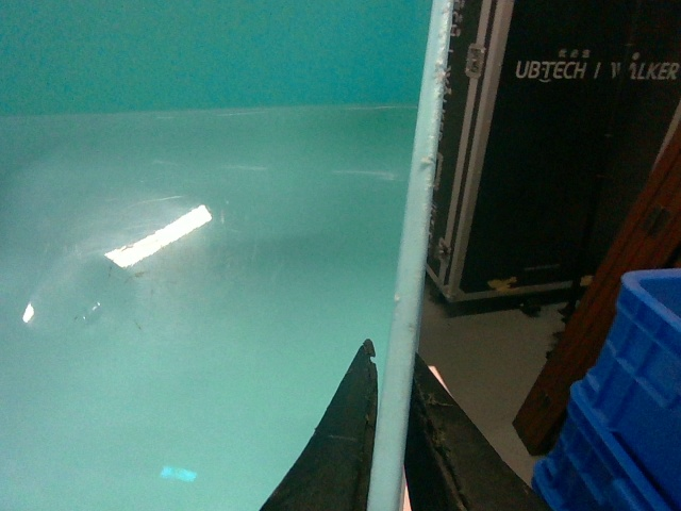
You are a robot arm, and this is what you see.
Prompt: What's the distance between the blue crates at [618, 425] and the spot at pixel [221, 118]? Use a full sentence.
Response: The blue crates at [618, 425] and the spot at pixel [221, 118] sit about 53 cm from each other.

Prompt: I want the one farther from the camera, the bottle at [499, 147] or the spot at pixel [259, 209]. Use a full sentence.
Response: I'd need a view that shows the bottle, and this one doesn't.

